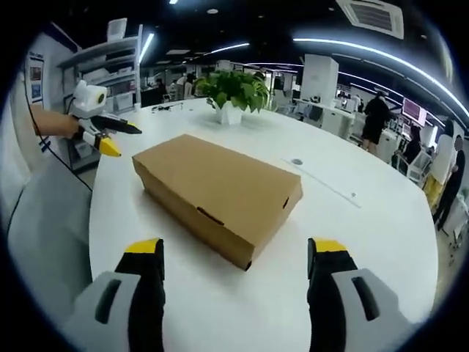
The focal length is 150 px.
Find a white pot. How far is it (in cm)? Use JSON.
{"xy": [230, 115], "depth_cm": 74.5}
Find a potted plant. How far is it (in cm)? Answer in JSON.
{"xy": [231, 91], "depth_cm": 63.6}
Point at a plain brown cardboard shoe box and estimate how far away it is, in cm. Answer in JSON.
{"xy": [231, 198], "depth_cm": 19.3}
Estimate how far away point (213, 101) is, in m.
0.723
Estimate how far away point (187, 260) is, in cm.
19.9
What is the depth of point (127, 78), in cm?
163.2
